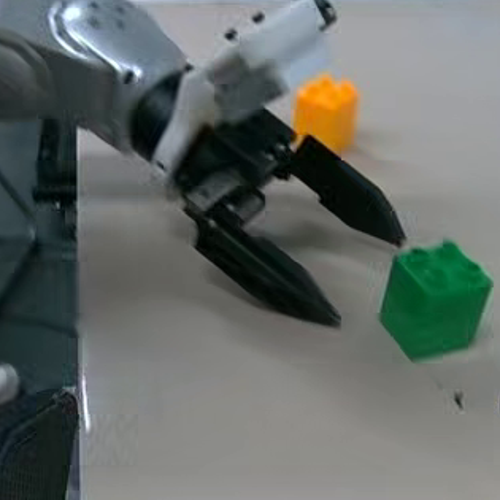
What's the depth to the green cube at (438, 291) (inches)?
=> I'd estimate 9.9 in.
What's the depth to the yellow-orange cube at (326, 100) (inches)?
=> I'd estimate 15.1 in.
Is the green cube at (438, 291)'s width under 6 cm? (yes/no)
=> Yes
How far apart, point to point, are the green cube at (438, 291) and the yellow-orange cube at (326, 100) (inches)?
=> Roughly 7.3 in in a straight line.
